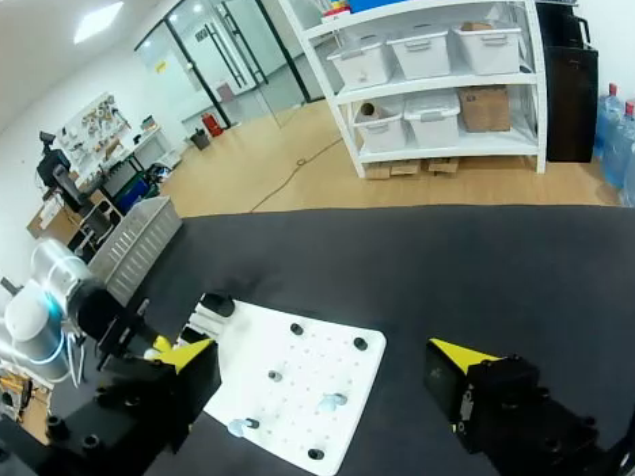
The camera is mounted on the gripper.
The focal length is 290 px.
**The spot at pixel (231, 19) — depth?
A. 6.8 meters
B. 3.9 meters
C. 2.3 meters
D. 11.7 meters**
C. 2.3 meters

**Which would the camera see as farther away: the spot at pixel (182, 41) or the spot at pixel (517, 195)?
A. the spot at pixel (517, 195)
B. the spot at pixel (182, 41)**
B. the spot at pixel (182, 41)

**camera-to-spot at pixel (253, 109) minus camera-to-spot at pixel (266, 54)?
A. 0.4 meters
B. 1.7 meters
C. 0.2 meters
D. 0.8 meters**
D. 0.8 meters

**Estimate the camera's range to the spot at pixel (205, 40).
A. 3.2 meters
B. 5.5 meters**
A. 3.2 meters

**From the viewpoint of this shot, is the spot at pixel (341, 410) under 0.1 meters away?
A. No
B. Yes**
A. No

